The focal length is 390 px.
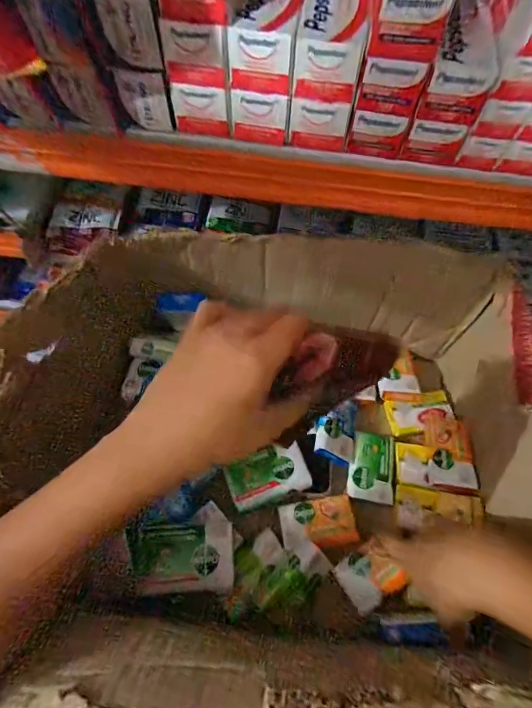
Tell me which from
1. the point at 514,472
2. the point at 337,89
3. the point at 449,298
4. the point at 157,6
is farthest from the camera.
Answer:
the point at 449,298

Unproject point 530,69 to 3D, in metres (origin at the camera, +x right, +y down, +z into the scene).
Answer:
(0.164, -0.176, 0.238)

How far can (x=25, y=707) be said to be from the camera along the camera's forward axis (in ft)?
0.680

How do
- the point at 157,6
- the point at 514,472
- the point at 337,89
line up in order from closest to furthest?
the point at 157,6
the point at 337,89
the point at 514,472

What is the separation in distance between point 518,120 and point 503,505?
13.22 inches

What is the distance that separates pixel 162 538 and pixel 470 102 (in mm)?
411

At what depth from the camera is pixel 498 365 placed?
418 millimetres

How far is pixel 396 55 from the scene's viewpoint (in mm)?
240

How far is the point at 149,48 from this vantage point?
0.842 feet

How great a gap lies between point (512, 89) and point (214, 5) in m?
0.196

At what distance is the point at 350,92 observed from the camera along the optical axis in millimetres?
267

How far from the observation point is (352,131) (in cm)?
29.2

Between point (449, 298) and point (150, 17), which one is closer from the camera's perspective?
point (150, 17)

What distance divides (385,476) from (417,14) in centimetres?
38.9

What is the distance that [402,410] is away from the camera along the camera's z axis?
1.525 feet

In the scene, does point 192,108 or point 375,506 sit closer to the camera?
point 192,108

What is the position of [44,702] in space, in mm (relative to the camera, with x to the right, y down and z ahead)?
(-120, 188, 208)

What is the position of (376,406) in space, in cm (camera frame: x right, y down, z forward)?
(13.6, 6.5, 47.5)

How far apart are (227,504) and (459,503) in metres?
0.237

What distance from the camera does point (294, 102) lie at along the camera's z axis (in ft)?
0.910

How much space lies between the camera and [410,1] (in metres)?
0.216

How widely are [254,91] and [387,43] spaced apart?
0.300 ft
